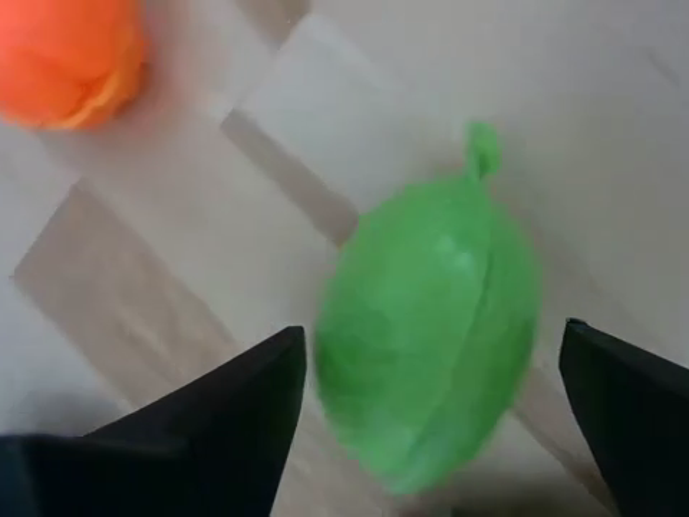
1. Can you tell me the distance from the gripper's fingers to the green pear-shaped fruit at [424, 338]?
0.7 in
